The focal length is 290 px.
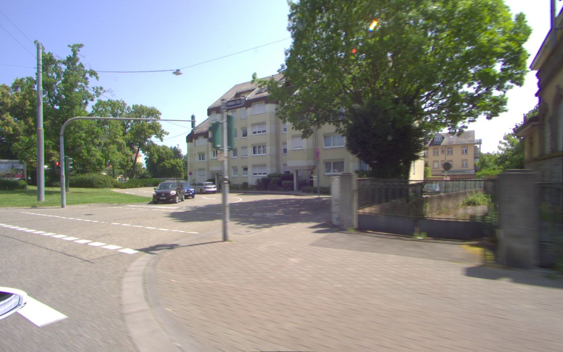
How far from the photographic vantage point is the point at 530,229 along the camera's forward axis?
4.40m

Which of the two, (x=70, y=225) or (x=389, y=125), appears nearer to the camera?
(x=70, y=225)

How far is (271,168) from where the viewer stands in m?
38.0

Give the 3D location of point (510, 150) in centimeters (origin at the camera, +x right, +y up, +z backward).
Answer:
(3313, 432, -4175)

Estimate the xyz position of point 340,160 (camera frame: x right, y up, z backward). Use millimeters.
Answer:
(6168, 2114, -30046)

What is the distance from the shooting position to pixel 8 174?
35.0m

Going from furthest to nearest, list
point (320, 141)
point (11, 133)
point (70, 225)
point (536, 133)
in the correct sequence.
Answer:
point (11, 133), point (320, 141), point (536, 133), point (70, 225)

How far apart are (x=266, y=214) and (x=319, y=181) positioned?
19050 millimetres

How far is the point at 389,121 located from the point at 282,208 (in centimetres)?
681

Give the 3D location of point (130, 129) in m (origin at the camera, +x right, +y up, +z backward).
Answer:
(-33.86, 11.18, -64.54)

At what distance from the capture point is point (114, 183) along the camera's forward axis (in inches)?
2188

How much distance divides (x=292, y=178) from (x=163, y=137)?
49993 millimetres

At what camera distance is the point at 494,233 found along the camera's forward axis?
246 inches

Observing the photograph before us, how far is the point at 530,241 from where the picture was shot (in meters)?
4.40

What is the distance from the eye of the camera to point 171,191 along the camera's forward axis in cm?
2154

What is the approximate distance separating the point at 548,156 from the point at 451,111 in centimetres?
586

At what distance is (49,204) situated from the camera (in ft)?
62.5

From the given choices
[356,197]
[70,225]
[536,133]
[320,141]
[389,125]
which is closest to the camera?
[356,197]

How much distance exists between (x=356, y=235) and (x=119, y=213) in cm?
1214

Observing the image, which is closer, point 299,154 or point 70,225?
point 70,225

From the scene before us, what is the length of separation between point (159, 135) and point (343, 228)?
72486 mm

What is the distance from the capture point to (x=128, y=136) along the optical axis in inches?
2441

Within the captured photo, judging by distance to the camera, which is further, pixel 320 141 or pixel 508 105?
pixel 320 141
